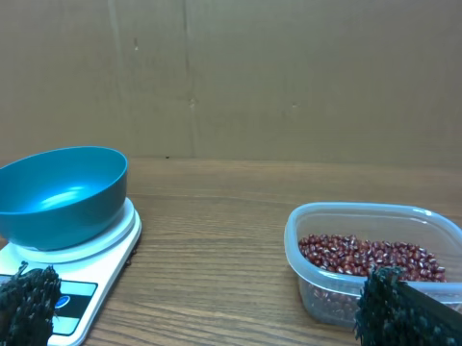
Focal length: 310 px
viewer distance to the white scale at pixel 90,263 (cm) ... 34.2
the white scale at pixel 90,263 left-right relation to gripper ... left
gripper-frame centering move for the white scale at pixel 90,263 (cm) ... left 13.6; down 16.3
